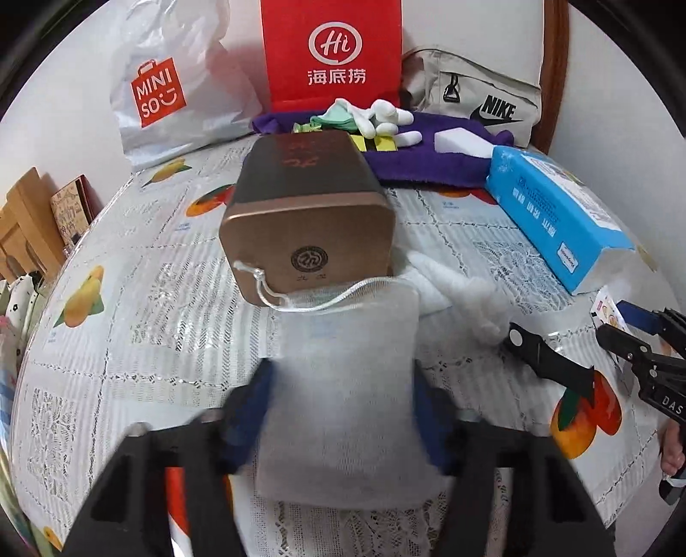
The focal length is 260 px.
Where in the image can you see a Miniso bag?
(159, 94)

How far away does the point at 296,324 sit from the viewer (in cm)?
13.9

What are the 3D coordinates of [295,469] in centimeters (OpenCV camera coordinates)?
(-1.8, 7.2, 9.2)

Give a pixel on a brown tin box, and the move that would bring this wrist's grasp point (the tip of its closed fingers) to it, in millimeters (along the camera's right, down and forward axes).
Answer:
(309,214), offset (-12, -70, -23)

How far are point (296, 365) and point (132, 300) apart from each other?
13.5 cm

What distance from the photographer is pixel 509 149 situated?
0.191m

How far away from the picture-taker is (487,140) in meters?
0.305

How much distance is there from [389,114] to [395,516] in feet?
0.981

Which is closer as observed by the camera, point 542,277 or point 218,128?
point 542,277

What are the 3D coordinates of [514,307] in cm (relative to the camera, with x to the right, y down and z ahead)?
(11.6, 0.7, 14.6)

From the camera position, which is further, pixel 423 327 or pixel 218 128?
pixel 218 128

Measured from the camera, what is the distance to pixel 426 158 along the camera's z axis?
0.206 meters

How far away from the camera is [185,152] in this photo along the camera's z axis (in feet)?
1.080

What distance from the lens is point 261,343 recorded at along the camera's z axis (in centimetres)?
13.2

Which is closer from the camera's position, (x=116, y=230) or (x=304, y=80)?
(x=116, y=230)

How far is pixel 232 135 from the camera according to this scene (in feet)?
1.115

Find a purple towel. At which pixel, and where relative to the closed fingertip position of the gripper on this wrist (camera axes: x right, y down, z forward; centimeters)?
[429, 163], offset (8.3, -15.7, 7.7)

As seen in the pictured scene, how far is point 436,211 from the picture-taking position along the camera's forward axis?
0.211m

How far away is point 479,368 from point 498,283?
0.070 metres

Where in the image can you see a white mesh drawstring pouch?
(343, 364)

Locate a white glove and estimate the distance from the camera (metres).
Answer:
[395,120], 0.214 metres

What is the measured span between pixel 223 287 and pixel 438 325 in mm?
133

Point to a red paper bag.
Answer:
[330,52]
